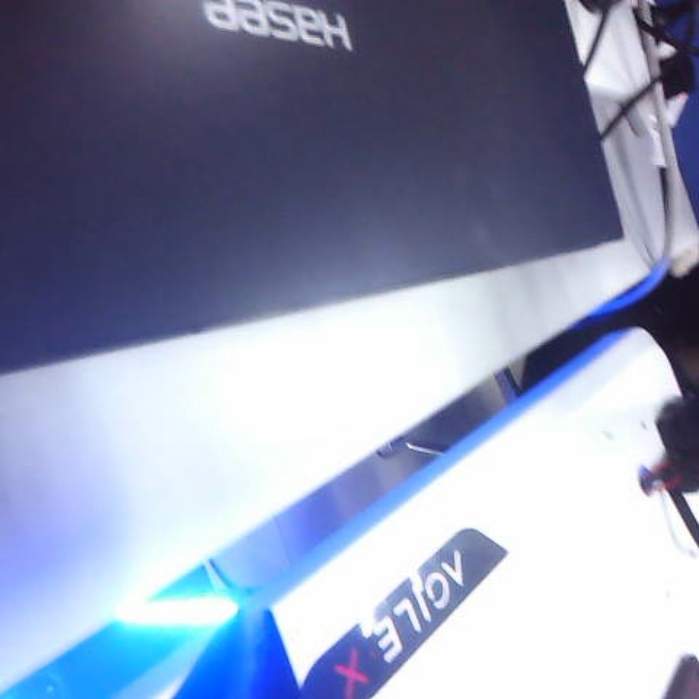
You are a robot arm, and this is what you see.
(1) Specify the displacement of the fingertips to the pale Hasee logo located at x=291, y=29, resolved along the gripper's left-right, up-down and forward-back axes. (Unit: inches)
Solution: 0.1 to the right, 2.7 up, 4.9 forward
